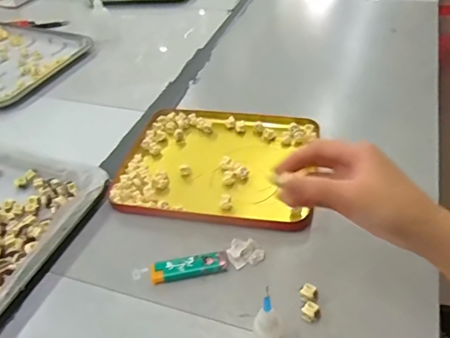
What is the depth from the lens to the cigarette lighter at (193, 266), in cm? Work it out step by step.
Edges: (150, 275), (227, 260)
Actual size across the view: about 8.3 cm
Apparent size = sqrt((227 - 150)^2 + (275 - 260)^2) = 78 px
Focal length: about 430 px
Distance from the camera = focal length * actual size / apparent size = 430 * 8.3 / 78 = 45.8 cm
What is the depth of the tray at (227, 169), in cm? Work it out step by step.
Edges: (109, 194), (313, 211)
Actual size across the view: about 27.2 cm
Apparent size = sqrt((313 - 109)^2 + (211 - 194)^2) = 205 px
Distance from the camera = focal length * actual size / apparent size = 430 * 27.2 / 205 = 57.1 cm
